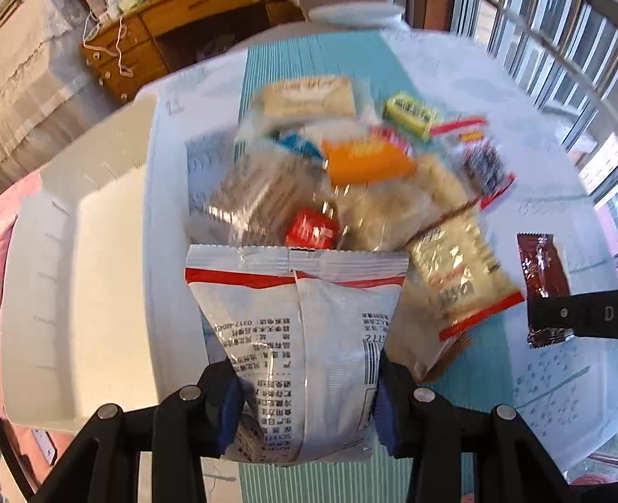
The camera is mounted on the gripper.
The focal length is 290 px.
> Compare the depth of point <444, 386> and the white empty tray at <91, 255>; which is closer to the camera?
point <444, 386>
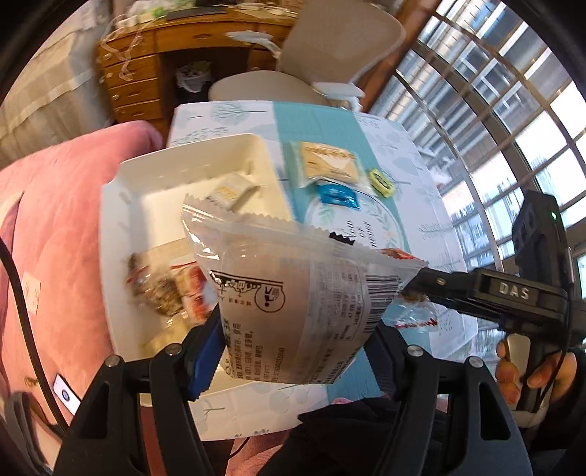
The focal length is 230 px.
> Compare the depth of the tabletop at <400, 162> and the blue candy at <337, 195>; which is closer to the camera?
blue candy
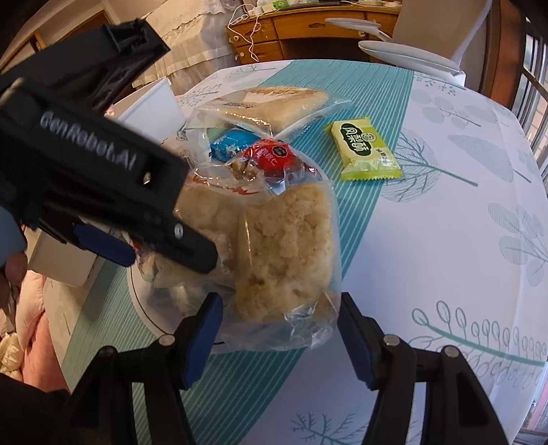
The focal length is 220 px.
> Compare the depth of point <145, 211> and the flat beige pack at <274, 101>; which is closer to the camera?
point <145, 211>
